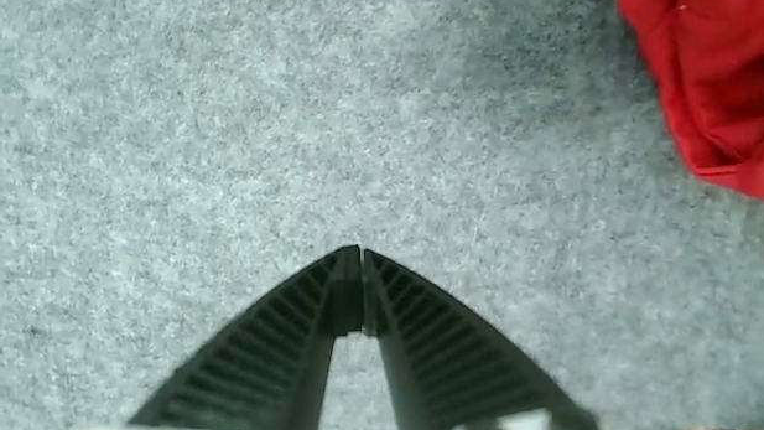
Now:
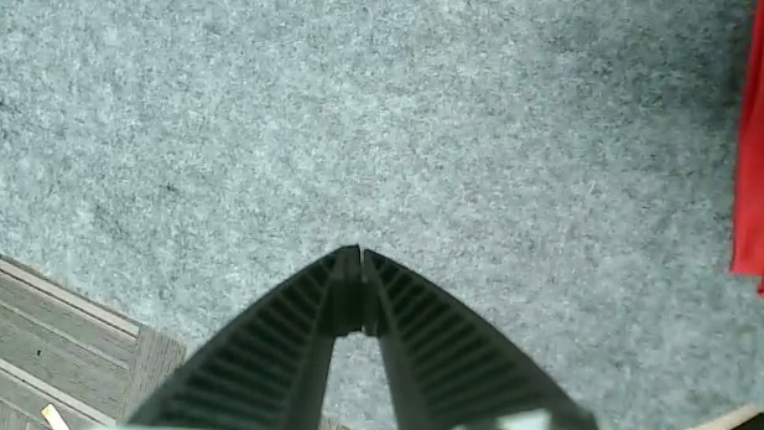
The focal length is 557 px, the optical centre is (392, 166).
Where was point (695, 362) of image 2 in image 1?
[632, 395]
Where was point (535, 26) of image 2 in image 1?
[366, 72]
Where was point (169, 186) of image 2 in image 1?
[27, 330]
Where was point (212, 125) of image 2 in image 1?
[51, 255]
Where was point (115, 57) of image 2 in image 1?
out of view
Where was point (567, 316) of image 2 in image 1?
hidden
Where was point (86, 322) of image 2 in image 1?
hidden
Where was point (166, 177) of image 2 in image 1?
[22, 321]
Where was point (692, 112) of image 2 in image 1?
[558, 129]
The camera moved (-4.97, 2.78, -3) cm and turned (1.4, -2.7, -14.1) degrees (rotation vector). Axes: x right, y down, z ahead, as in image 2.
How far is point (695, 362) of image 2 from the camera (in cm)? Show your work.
In image 1: (632, 395)
Lens distortion: small
Without the rotation = (632, 395) rotated by (-1.4, 2.7, 14.1) degrees = (599, 472)
Disparity in y = 472 − 362 = 110 px
Pixels from centre = 472 − 166 = 306 px
Depth = (focal length × move down − pixels from centre × move ahead) / disparity = (557 × 2.78 − 306 × (-3)) / 110 = (1548.46 − (-918)) / 110 = 2466.46 / 110 = 22.4 cm
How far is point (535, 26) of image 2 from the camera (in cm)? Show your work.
In image 1: (366, 72)
Lens distortion: small
Without the rotation = (366, 72) rotated by (-1.4, 2.7, 14.1) degrees = (414, 86)
Disparity in x = 414 − 535 = -121 px
Pixels from centre = 414 − 392 = 22 px
Depth = (focal length × move right − pixels from centre × move ahead) / disparity = (557 × (-4.97) − 22 × (-3)) / (-121) = (-2768.29 − (-66)) / (-121) = -2702.29 / (-121) = 22.3 cm
